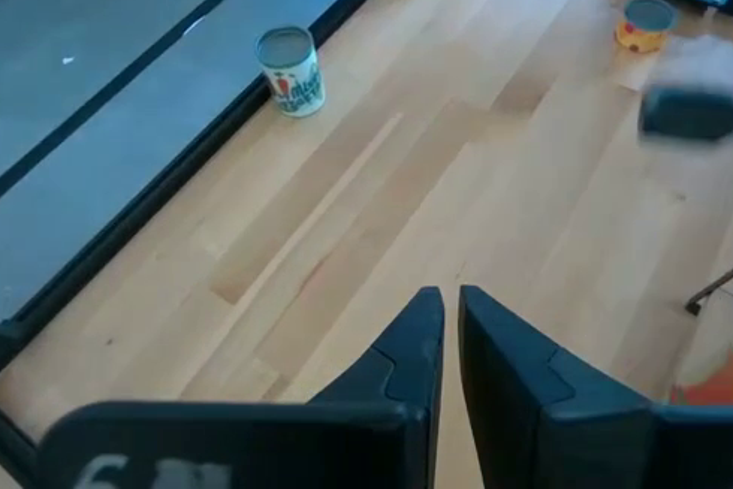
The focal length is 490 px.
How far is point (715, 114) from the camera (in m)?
0.201
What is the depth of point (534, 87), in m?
0.593
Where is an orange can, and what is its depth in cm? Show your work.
Position in the image: (646, 23)
Edge pixels: (624, 14), (666, 35)
Size in pixels = sqrt((666 - 624)**2 + (35 - 14)**2) = 47 px
Real size ~ 5.6 cm
Depth = focal length * real size / size in pixels = 490 * 5.6 / 47 = 58.4 cm
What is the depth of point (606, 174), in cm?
52.9
